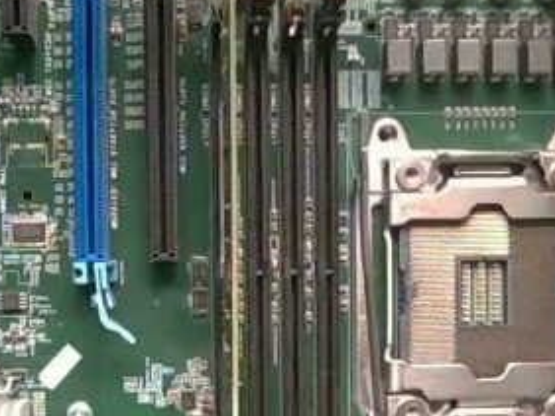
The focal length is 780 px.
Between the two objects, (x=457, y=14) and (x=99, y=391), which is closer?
(x=99, y=391)

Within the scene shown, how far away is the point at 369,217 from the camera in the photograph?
234 millimetres

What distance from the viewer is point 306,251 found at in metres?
0.231

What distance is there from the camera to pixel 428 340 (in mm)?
233

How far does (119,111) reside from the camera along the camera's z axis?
22.8cm

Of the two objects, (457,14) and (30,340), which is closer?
(30,340)

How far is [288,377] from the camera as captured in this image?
0.227 meters

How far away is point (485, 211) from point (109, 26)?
0.124 metres

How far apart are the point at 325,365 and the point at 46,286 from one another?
3.37 inches

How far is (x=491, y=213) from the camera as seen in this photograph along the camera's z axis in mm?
237

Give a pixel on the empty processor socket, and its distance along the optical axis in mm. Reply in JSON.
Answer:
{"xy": [487, 292], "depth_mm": 239}

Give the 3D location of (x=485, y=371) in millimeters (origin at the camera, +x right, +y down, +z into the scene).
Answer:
(61, 49, 235)

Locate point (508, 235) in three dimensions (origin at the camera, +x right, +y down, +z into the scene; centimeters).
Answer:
(6.8, 0.9, 23.8)

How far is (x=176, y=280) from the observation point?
0.744 ft

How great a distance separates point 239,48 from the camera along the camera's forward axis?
0.231 metres

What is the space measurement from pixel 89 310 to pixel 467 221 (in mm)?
114

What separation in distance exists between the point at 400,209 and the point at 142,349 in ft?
0.281
